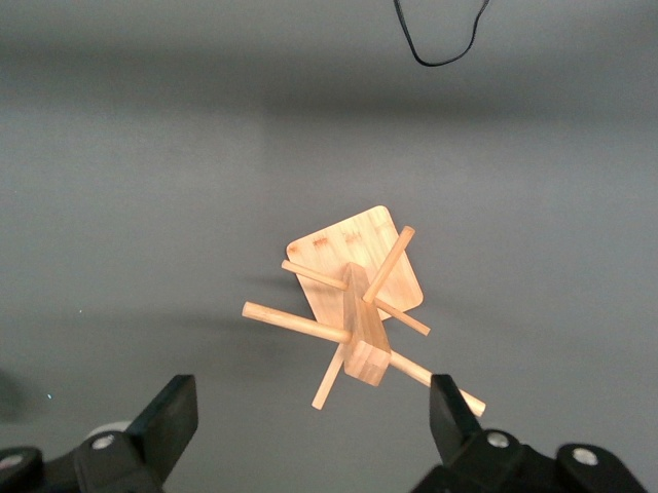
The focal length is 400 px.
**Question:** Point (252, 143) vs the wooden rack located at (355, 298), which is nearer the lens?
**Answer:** wooden rack located at (355, 298)

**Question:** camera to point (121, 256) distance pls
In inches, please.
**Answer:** 24.2

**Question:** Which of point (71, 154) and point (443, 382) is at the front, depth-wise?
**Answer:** point (443, 382)

